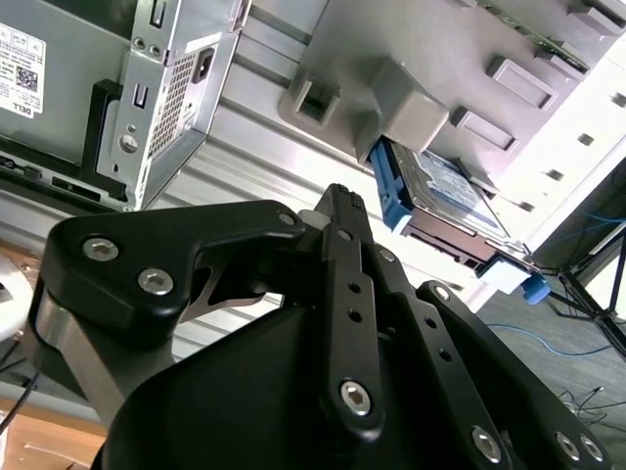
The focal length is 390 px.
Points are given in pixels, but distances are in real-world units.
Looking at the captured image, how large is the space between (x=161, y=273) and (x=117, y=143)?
0.15 metres

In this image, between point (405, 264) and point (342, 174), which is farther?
point (405, 264)

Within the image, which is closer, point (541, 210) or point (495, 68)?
point (495, 68)

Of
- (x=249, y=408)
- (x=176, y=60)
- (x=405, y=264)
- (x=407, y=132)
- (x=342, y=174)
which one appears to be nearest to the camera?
(x=249, y=408)

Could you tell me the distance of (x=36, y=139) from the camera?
209 millimetres

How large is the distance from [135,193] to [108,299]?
0.520ft

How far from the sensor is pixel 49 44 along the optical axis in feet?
0.60

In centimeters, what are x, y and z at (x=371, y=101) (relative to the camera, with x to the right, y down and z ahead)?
(5.2, -11.6, 34.1)

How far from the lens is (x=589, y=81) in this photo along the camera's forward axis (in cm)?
33.1

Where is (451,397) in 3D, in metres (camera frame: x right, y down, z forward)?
(0.026, 0.031, 0.072)

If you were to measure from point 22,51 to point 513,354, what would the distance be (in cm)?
24.4

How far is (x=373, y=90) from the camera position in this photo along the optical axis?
0.33m

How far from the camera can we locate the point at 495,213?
0.30m

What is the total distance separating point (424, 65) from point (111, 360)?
329 mm

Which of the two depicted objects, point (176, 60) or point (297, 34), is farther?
point (297, 34)

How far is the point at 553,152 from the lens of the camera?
365mm

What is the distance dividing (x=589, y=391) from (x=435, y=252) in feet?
6.23

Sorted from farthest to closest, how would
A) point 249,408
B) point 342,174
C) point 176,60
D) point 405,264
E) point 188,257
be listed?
point 405,264 → point 342,174 → point 176,60 → point 188,257 → point 249,408

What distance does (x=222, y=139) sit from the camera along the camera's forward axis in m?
0.37

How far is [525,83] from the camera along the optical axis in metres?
0.32

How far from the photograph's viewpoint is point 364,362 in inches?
2.84

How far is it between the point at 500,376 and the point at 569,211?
1.240 feet

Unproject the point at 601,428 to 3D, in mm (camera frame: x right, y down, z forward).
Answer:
(1444, 977, 1916)
